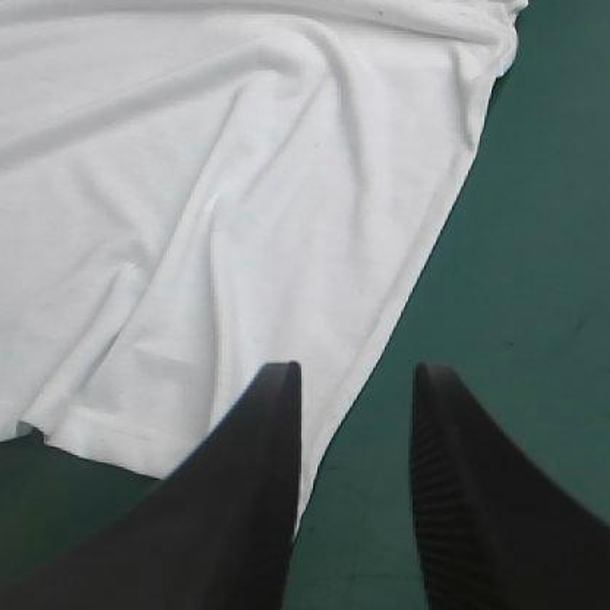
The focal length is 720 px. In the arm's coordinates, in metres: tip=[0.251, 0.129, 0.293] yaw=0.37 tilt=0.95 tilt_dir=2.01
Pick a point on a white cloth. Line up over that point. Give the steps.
White cloth: pixel (182, 130)
Going straight down, the gripper lands at: (397, 587)
Error right in the image ≈ -0.123 m
Error up in the image ≈ 0.247 m
Image right, in the arm's axes = (cos(yaw), sin(yaw)) = (cos(0.37), sin(0.37)) = (0.932, 0.362)
Image up, in the arm's axes = (-sin(yaw), cos(yaw)) = (-0.362, 0.932)
Move = error right × image right + error up × image up = -0.123 × (0.932, 0.362) + 0.247 × (-0.362, 0.932) = (-0.204, 0.186) m
Goal = tip + move = (0.251, 0.129) + (-0.204, 0.186) = (0.047, 0.315) m
Length of the move = √((-0.204)² + 0.186²) = 0.276 m
Already lined up (within 0.02 m)? 0.276 ≥ 0.02, so no
